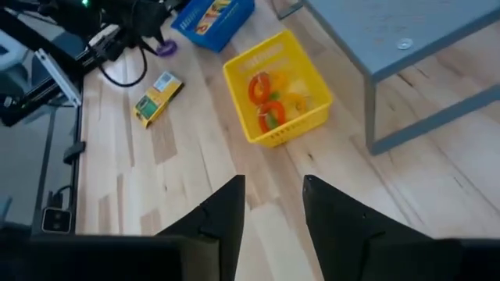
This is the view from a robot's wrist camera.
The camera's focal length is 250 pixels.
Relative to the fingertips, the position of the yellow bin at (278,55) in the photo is higher.
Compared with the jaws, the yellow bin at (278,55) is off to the right.
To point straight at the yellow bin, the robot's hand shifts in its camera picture up.
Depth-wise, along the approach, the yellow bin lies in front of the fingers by 316 mm.
